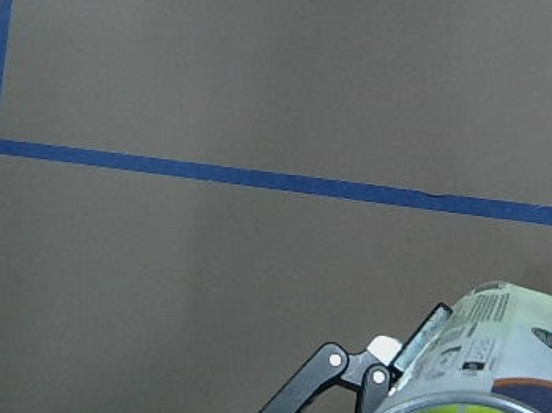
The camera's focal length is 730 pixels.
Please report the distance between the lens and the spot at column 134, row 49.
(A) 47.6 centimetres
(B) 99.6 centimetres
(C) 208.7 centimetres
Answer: A
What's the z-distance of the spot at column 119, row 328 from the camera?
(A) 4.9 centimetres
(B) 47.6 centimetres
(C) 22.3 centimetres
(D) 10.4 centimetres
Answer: B
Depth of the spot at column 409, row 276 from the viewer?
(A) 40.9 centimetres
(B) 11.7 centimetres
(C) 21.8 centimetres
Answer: A
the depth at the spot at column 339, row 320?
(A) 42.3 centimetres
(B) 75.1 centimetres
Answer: A
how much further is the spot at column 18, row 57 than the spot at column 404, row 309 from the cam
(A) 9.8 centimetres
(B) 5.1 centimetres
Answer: A
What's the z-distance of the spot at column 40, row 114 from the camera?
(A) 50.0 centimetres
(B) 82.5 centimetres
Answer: A
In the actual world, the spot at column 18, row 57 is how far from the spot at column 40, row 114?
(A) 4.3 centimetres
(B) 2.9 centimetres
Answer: A
